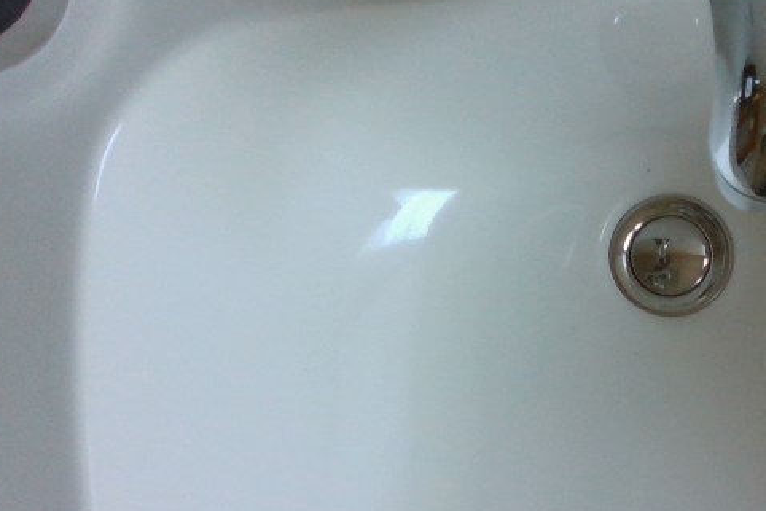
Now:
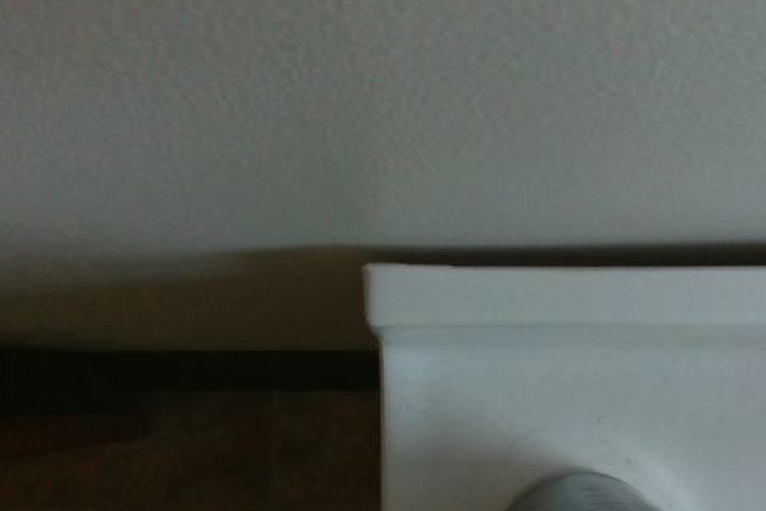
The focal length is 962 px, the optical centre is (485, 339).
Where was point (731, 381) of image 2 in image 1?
out of view
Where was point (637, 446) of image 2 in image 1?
out of view
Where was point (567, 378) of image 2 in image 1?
out of view
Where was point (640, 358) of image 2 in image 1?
out of view
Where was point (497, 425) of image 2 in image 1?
out of view
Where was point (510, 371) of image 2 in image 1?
out of view
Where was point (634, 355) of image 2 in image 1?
out of view
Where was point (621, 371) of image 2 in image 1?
out of view
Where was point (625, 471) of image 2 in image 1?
out of view
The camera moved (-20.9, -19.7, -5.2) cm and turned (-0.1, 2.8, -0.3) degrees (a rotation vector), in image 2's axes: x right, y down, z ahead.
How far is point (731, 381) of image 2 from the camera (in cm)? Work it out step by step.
Match in image 1: out of view, so can't triangulate
Estimated depth ≈ 34.9 cm
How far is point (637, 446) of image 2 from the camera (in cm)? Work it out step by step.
Match in image 1: out of view, so can't triangulate
Estimated depth ≈ 34.8 cm
